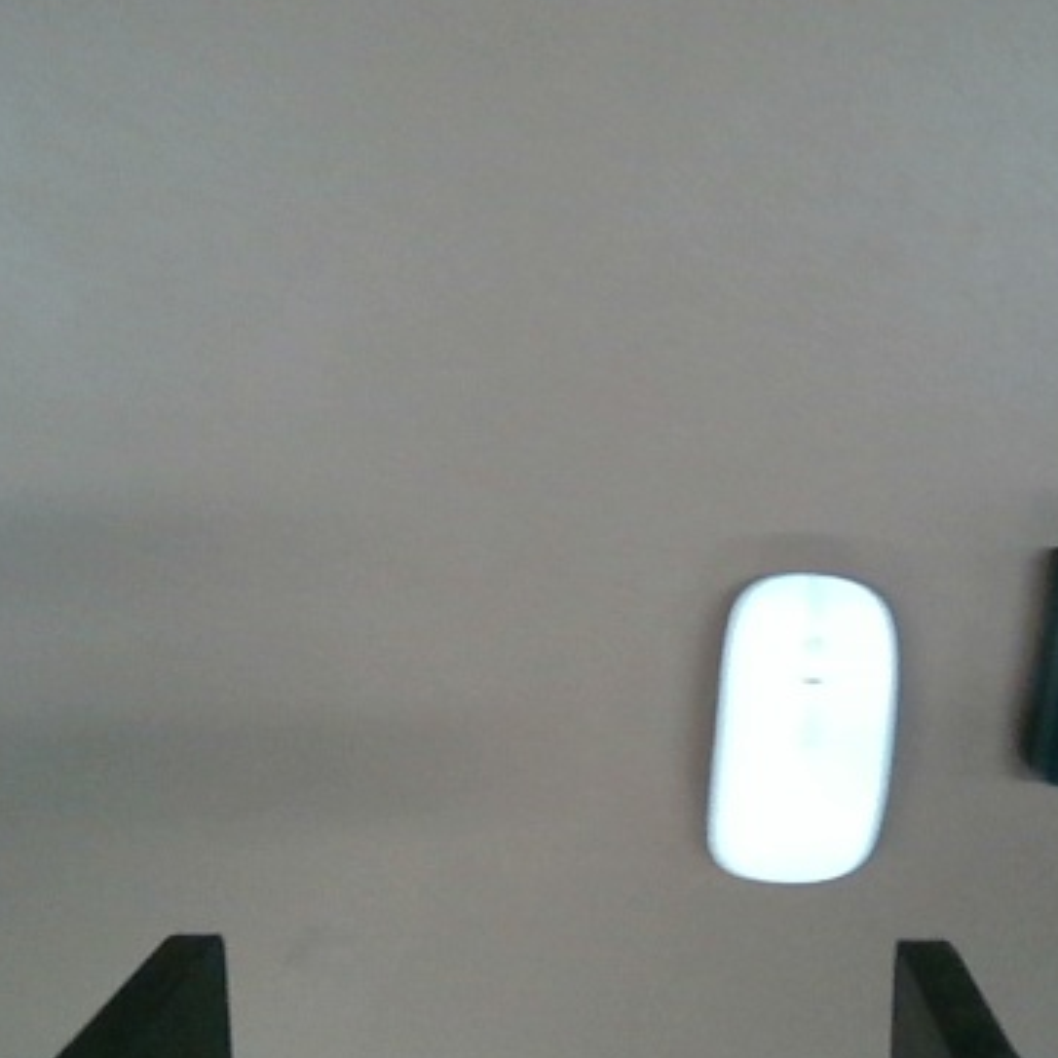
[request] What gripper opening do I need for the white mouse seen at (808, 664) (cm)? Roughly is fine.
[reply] Roughly 6 centimeters.
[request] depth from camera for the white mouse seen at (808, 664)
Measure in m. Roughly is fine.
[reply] Roughly 0.38 meters.
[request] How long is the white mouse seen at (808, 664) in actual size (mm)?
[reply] Roughly 110 millimeters.
